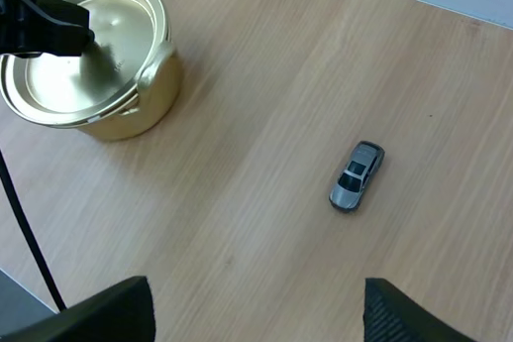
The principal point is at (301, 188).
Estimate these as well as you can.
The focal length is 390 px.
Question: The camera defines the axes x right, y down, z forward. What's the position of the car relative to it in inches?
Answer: (2.1, -0.8, 12.9)

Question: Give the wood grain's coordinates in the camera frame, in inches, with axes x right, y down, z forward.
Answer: (6.1, 0.9, 12.6)

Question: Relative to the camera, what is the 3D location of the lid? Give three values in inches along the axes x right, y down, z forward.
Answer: (-9.2, -3.6, 13.9)

